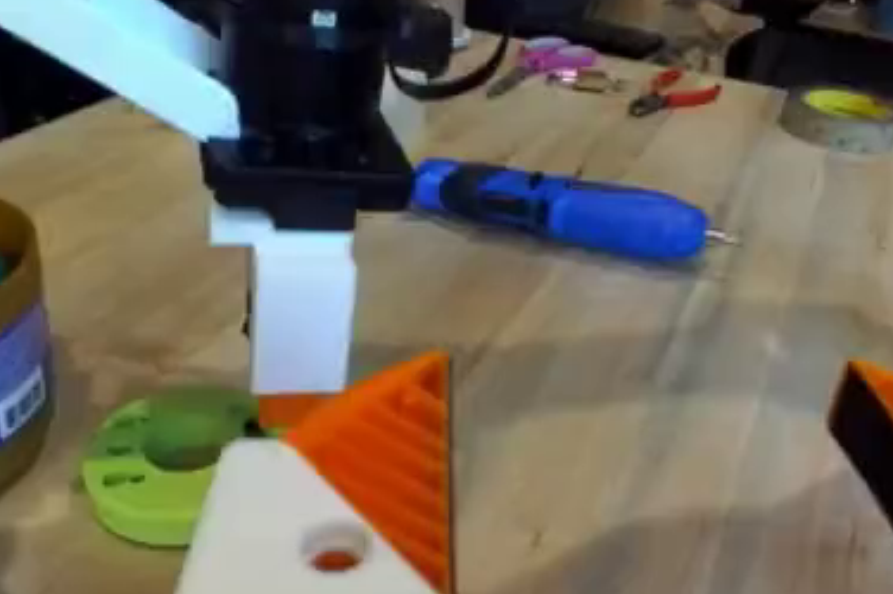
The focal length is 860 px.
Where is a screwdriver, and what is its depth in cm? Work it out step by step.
Pixel: (556, 207)
Edge pixels: (555, 240), (566, 177)
Size in the image = sqrt((566 - 555)**2 + (240 - 177)**2) = 64 px
True size ~ 4.3 cm
Distance from the camera = focal length * true size / size in the image = 860 * 4.3 / 64 = 57.8 cm
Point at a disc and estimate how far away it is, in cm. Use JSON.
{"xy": [165, 457], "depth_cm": 39.4}
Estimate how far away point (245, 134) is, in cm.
28.7
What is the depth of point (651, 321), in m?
0.521
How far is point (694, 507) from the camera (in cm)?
39.3
